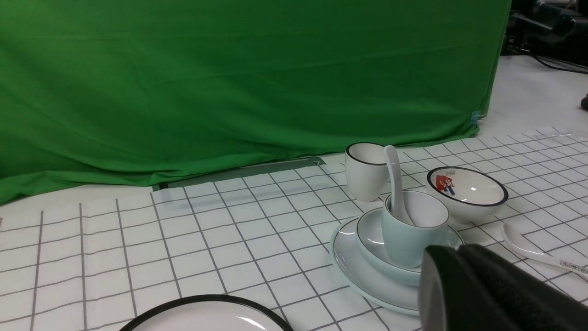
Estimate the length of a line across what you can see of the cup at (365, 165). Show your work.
True span ~ 9.3 cm
Edge pixels: (361, 142), (372, 200)
Apparent span = sqrt((372 - 361)**2 + (200 - 142)**2) = 59 px
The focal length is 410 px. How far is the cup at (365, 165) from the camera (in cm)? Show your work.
Distance from the camera = focal length * true span / apparent span = 410 * 9.3 / 59 = 64.6 cm
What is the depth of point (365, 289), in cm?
46.2
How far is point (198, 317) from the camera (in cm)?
41.6
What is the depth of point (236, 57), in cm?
64.8
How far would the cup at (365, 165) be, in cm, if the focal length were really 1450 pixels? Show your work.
Distance from the camera = focal length * true span / apparent span = 1450 * 9.3 / 59 = 228.6 cm
